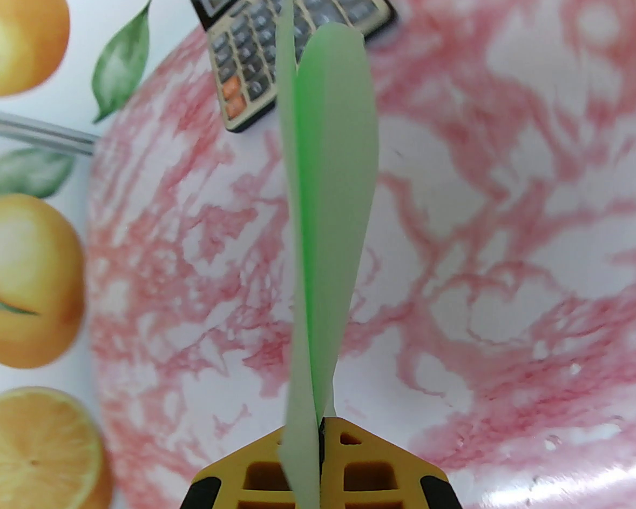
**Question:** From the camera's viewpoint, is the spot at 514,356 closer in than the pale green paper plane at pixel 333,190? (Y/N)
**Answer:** N

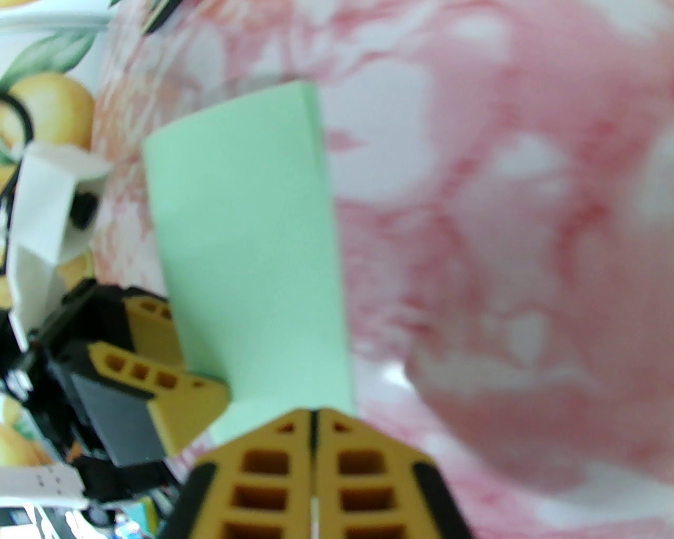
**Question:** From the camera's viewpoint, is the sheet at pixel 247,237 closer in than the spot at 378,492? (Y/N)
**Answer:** N

